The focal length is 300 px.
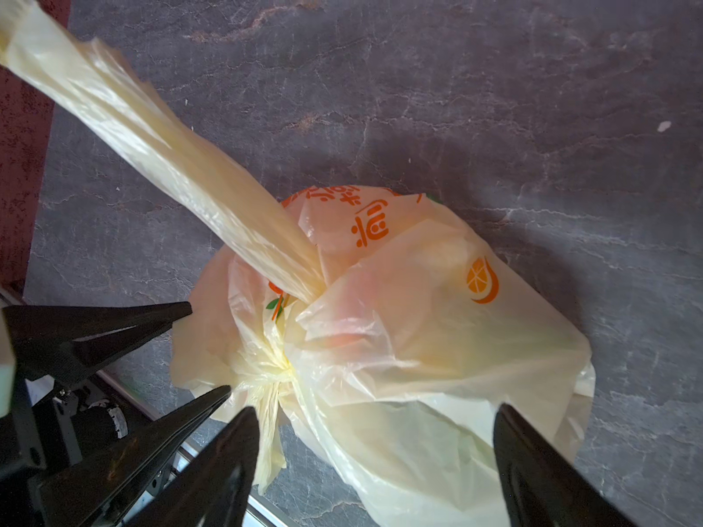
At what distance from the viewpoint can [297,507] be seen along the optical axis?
1.025 ft

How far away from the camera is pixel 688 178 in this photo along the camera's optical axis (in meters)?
0.176

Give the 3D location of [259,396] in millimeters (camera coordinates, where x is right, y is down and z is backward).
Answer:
(-58, 79, -195)

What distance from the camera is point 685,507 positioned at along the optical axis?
18.8cm

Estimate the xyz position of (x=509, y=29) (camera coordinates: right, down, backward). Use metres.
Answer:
(0.120, -0.165, -0.210)

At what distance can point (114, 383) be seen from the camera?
0.418 m

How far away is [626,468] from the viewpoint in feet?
0.655

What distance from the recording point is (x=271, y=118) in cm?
29.7

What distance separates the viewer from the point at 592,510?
55 millimetres

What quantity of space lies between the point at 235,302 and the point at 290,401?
6.5cm

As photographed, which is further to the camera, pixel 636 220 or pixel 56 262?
pixel 56 262

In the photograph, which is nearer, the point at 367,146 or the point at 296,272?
the point at 296,272

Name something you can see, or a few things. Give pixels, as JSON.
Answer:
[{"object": "knot", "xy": [283, 365]}]

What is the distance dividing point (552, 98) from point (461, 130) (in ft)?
0.214

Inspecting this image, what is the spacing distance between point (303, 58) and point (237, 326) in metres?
0.239

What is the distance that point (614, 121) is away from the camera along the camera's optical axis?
0.189m

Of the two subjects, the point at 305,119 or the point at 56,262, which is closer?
the point at 305,119

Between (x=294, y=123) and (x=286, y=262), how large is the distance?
19.2 cm
